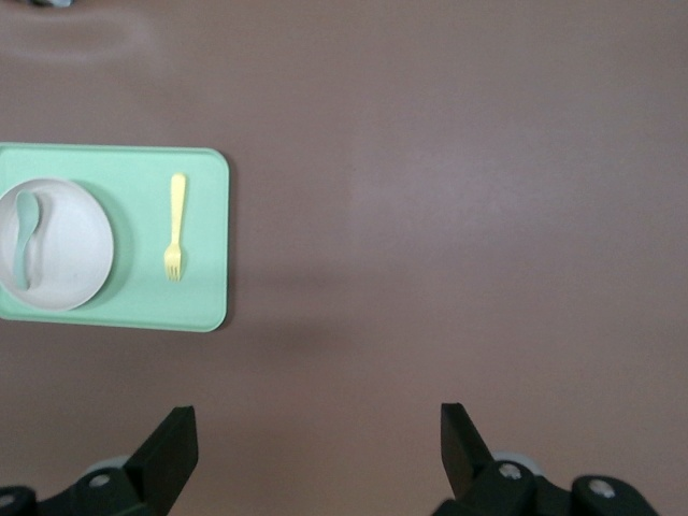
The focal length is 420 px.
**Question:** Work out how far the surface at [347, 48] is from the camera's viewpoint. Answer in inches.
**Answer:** 22 in

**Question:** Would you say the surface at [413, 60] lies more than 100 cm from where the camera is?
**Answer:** no

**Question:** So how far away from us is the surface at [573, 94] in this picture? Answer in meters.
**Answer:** 0.54 m

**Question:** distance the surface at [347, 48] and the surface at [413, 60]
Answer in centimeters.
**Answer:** 9 cm

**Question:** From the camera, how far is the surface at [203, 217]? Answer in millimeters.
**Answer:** 602 mm

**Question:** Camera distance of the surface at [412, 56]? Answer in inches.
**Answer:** 22 in

